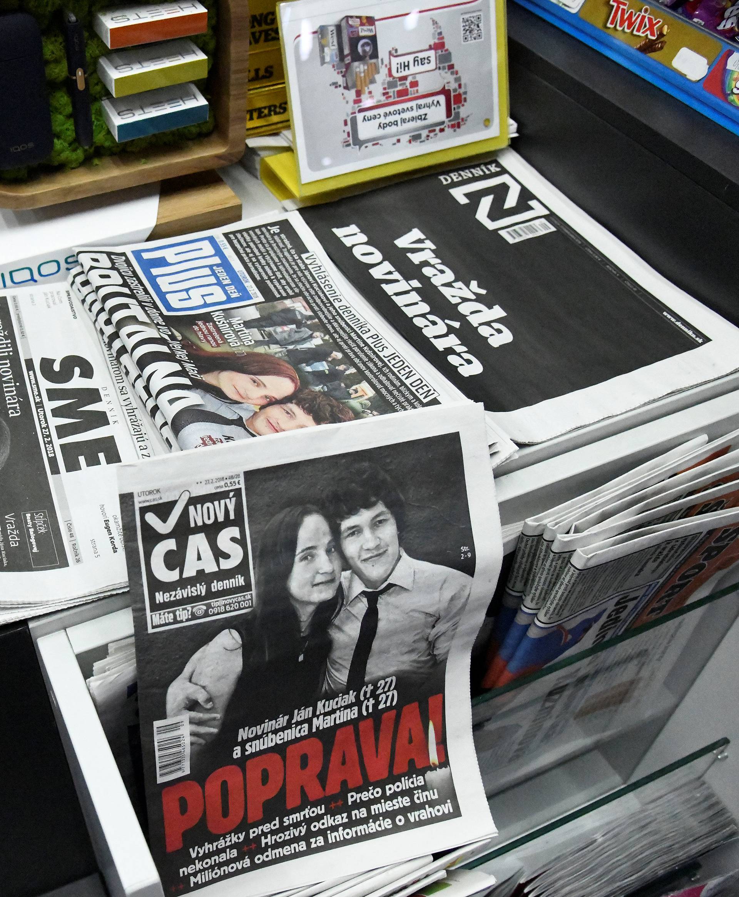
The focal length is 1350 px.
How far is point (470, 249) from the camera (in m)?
0.999
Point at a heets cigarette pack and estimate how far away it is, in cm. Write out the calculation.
Location: (152, 67)
Edge pixels: (99, 75), (207, 57)
Size in the image = sqrt((207 - 99)^2 + (75 - 57)^2) = 109 px
True size ≈ 7.5 cm
Distance = focal length * true size / size in the image = 1350 * 7.5 / 109 = 92.9 cm
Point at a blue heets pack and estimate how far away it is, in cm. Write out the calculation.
Location: (154, 111)
Edge pixels: (105, 120), (207, 102)
Size in the image = sqrt((207 - 105)^2 + (120 - 102)^2) = 104 px
True size ≈ 7.2 cm
Distance = focal length * true size / size in the image = 1350 * 7.2 / 104 = 93.5 cm
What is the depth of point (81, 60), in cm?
90.3
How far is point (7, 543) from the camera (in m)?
0.783
